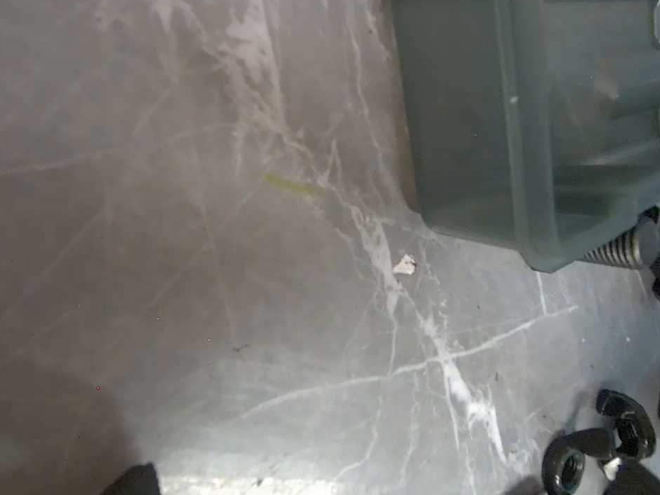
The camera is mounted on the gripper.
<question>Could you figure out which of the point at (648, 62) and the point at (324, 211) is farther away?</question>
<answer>The point at (648, 62).</answer>
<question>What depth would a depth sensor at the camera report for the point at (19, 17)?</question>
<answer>About 9.2 cm.</answer>
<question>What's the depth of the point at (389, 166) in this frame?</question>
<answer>About 13.3 cm.</answer>
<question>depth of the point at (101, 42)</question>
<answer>About 9.8 cm.</answer>
